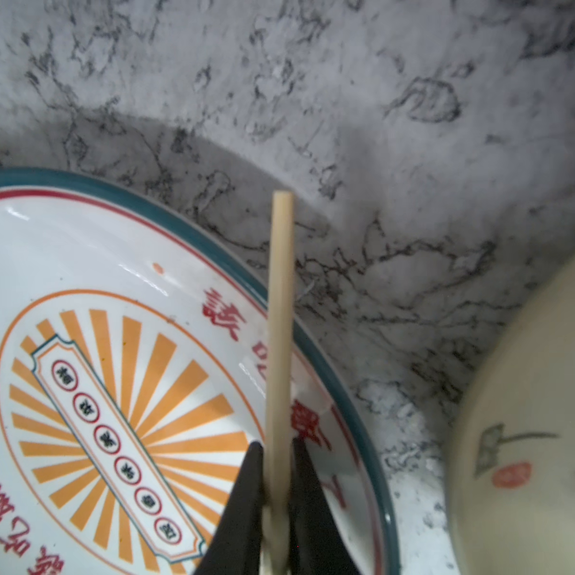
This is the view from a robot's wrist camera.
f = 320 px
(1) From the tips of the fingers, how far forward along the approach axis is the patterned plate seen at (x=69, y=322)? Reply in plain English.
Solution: Moving straight along its axis, the tool tip reaches the level of the patterned plate seen at (x=69, y=322) after 3.0 centimeters.
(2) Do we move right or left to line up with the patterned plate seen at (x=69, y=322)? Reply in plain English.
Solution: To grasp the patterned plate seen at (x=69, y=322), the jaws have to slide left.
